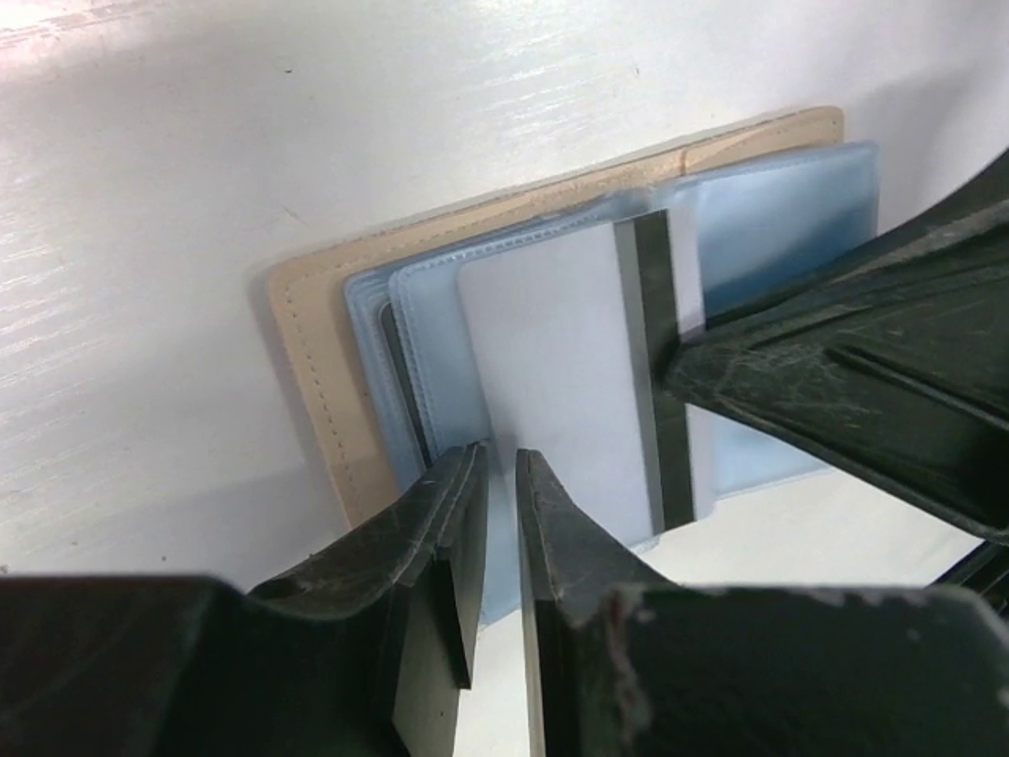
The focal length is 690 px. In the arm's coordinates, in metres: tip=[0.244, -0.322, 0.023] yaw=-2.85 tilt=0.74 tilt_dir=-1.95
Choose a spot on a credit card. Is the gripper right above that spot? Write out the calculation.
Credit card: pixel (551, 363)
Where the gripper would land: (466, 436)
Offset right in the image ≈ 0.017 m
Offset up in the image ≈ 0.018 m
Image right, in the arm's axes = (cos(yaw), sin(yaw)) = (cos(-2.85), sin(-2.85)) = (-0.958, -0.287)
Image up, in the arm's axes = (-sin(yaw), cos(yaw)) = (0.287, -0.958)
Move = offset right * image right + offset up * image up = 0.017 * (-0.958, -0.287) + 0.018 * (0.287, -0.958) = (-0.011, -0.022) m
Target = tip + move = (0.244, -0.322) + (-0.011, -0.022) = (0.233, -0.344) m
Length of the move = sqrt((-0.011)^2 + (-0.022)^2) = 0.025 m
Lined up (within 0.02 m)? 0.025 >= 0.02, so no
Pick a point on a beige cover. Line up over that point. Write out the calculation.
Beige cover: pixel (306, 363)
Where the gripper would land: (466, 436)
Offset right in the image ≈ -0.036 m
Offset up in the image ≈ 0.024 m
Image right, in the arm's axes = (cos(yaw), sin(yaw)) = (cos(-2.85), sin(-2.85)) = (-0.958, -0.287)
Image up, in the arm's axes = (-sin(yaw), cos(yaw)) = (0.287, -0.958)
Move = offset right * image right + offset up * image up = -0.036 * (-0.958, -0.287) + 0.024 * (0.287, -0.958) = (0.041, -0.013) m
Target = tip + move = (0.244, -0.322) + (0.041, -0.013) = (0.285, -0.335) m
Length of the move = sqrt(0.041^2 + (-0.013)^2) = 0.043 m
Lined up already (within 0.02 m)? 0.043 >= 0.02, so no
